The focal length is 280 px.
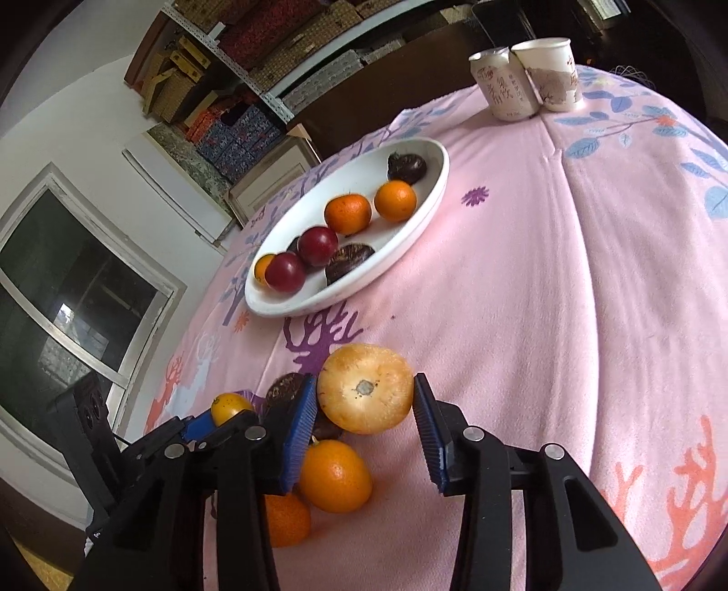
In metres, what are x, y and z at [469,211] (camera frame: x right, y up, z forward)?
(0.082, 0.078, 0.202)

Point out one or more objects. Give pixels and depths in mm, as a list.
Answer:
- pale orange fruit [364,400]: 108 mm

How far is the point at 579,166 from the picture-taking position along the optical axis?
14.9 cm

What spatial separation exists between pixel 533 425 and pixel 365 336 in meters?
0.125

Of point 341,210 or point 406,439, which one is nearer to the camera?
point 406,439

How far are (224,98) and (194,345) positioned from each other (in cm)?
158.5

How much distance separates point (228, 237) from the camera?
144.5 centimetres

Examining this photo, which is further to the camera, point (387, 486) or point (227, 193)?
point (227, 193)

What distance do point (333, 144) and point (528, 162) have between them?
109.7cm

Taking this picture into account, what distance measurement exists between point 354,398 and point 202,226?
1585 millimetres

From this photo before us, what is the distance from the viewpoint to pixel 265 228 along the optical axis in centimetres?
54.3

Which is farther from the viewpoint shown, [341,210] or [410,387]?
[341,210]

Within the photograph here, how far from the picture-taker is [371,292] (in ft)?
0.711

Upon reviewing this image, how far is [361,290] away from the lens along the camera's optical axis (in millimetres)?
225

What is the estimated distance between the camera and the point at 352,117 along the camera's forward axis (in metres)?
0.954

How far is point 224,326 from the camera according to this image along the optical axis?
1.226ft

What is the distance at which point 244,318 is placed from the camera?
342mm

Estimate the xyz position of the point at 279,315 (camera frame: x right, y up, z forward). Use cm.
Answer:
(-6.8, -0.4, 21.2)
